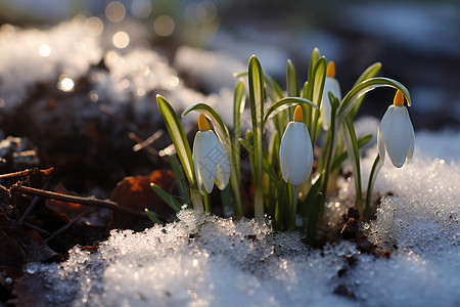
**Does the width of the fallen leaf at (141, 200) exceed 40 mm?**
No

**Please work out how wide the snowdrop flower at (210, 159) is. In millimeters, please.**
It's about 13 mm across.

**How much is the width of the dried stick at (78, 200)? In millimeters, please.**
Around 3 mm across.

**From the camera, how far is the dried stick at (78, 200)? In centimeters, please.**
Around 28.8 cm.

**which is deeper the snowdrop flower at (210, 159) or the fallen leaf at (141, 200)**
The fallen leaf lies farther out.

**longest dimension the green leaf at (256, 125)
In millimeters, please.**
close to 63 mm

